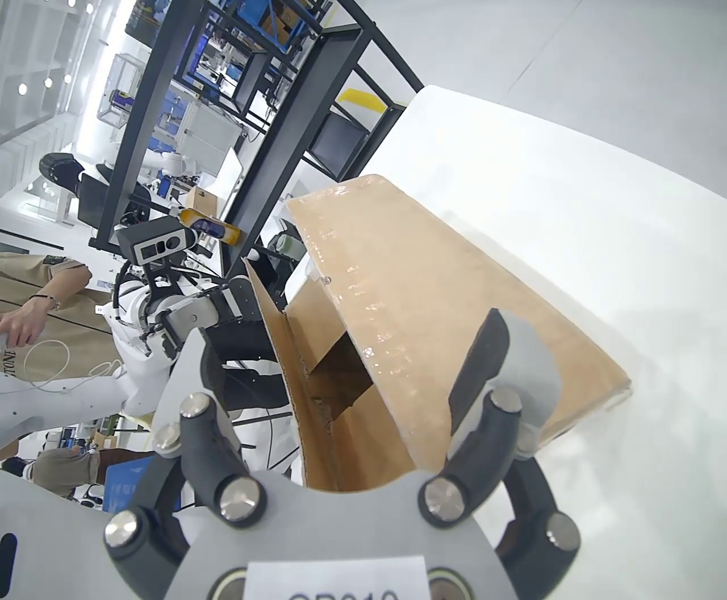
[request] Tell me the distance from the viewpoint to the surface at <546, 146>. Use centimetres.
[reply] 34.1 centimetres from the camera.
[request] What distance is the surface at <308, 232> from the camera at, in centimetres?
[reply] 27.6 centimetres, roughly.
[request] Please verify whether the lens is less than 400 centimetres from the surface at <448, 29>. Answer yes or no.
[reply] Yes
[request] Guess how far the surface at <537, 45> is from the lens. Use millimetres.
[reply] 1110 millimetres.
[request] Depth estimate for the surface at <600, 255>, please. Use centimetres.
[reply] I'd say 27.4 centimetres.
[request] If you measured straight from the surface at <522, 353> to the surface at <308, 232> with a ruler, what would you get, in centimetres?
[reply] roughly 23.5 centimetres
